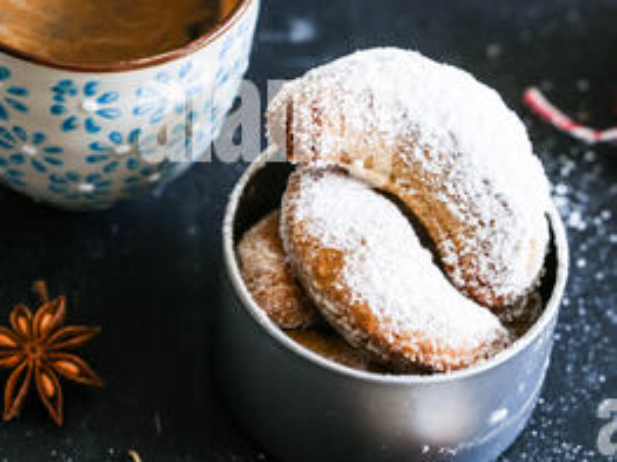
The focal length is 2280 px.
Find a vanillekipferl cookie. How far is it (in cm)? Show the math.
Pixel: (428, 160)
Endpoints: (313, 69), (545, 252)
Apparent span = √((545 - 313)² + (252 - 69)²) = 295 px
Real span ≈ 6.0 cm
Distance = focal length · real span / apparent span = 2280 · 6.0 / 295 = 46.4 cm
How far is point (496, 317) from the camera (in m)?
0.462
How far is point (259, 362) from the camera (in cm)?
46.7
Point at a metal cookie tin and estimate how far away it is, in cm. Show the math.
Pixel: (357, 399)
Endpoints: (221, 334), (521, 427)
Apparent span = √((521 - 221)² + (427 - 334)²) = 314 px
Real span ≈ 6.4 cm
Distance = focal length · real span / apparent span = 2280 · 6.4 / 314 = 46.5 cm
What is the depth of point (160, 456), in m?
0.481
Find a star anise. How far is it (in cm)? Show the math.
Pixel: (36, 355)
Endpoints: (5, 418), (66, 303)
Apparent span = √((66 - 5)² + (418 - 303)²) = 130 px
Real span ≈ 2.8 cm
Distance = focal length · real span / apparent span = 2280 · 2.8 / 130 = 49.1 cm
